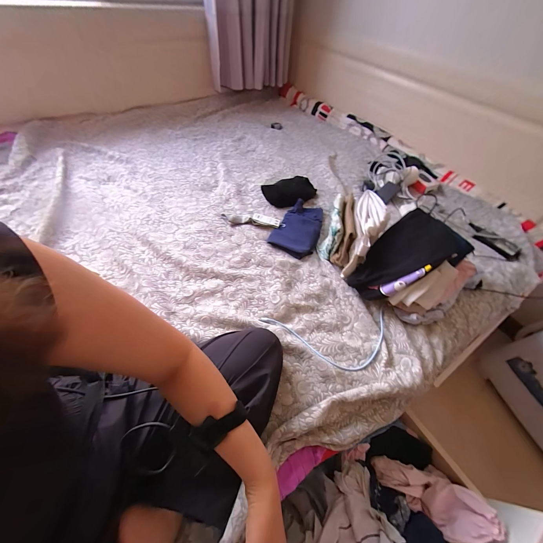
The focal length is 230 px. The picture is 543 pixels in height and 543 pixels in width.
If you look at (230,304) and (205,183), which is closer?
(230,304)

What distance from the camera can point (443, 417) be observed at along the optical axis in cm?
115.2

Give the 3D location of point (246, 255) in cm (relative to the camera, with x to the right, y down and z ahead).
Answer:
(-8.9, -5.8, 81.3)

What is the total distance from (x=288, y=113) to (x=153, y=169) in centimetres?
109.9

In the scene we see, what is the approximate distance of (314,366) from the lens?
0.587 m

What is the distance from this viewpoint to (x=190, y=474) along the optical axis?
426 mm

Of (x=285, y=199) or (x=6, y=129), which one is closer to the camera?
(x=285, y=199)

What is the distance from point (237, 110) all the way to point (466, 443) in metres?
2.394

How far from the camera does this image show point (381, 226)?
71.2cm

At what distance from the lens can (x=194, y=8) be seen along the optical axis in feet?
4.320

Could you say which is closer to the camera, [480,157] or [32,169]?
[32,169]

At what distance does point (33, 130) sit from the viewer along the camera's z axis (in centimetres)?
126.0

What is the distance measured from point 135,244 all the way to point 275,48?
73.41 inches

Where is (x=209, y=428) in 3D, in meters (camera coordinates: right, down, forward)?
(-0.085, 0.216, 0.314)

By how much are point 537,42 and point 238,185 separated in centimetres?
162.0

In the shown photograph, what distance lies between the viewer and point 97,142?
128.3 centimetres

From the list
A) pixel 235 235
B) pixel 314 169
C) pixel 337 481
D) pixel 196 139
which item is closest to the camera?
pixel 337 481

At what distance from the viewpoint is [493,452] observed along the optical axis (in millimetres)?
1016

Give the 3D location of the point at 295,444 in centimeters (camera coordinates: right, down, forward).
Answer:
(5.1, 36.8, 48.6)

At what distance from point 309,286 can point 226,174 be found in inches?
29.66

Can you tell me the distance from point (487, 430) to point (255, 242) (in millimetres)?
1358

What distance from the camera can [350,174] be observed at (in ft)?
3.923

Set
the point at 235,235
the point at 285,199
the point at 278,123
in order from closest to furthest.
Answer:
1. the point at 235,235
2. the point at 285,199
3. the point at 278,123
